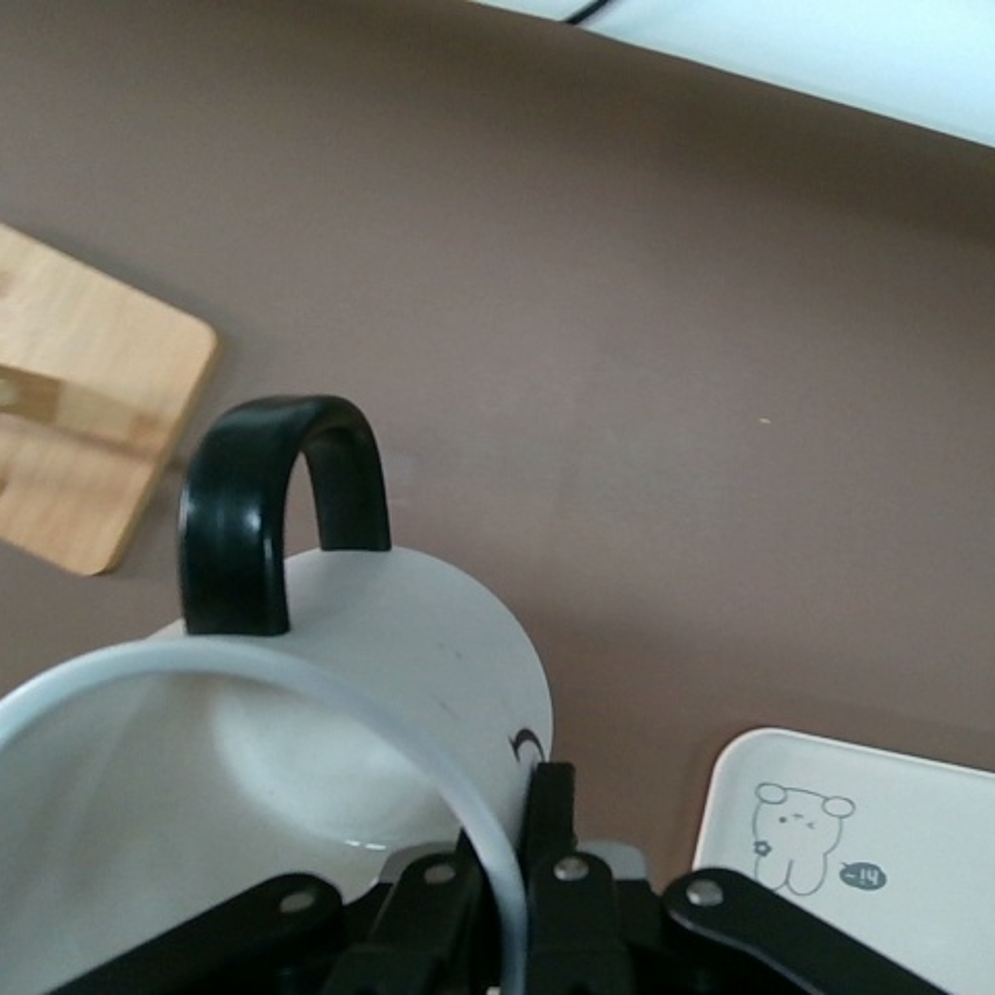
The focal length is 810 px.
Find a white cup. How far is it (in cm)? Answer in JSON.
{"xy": [164, 772], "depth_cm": 16.9}
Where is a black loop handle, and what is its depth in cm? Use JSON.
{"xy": [237, 477], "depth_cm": 12.3}
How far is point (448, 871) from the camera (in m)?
0.118
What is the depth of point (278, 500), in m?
0.127
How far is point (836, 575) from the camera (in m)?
0.476
